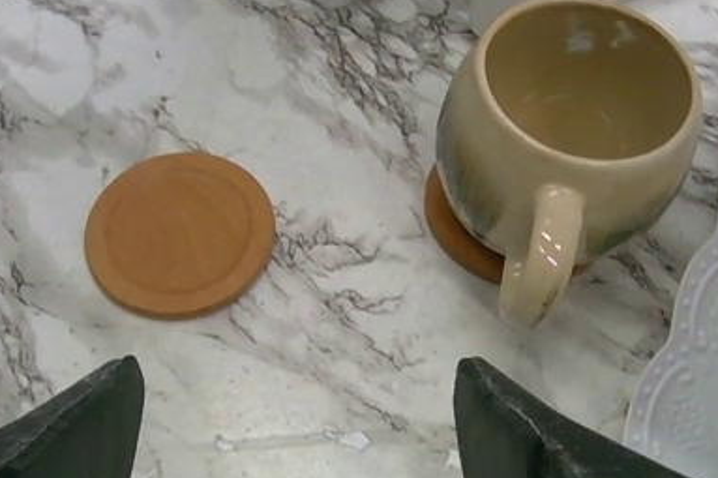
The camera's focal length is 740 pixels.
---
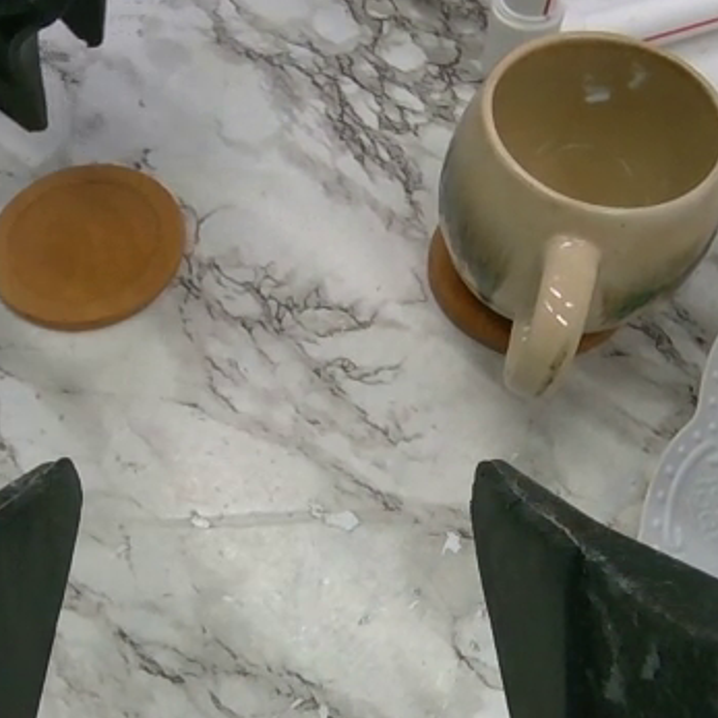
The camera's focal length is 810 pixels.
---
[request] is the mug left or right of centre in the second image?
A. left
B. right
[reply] B. right
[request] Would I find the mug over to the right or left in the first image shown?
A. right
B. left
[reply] A. right
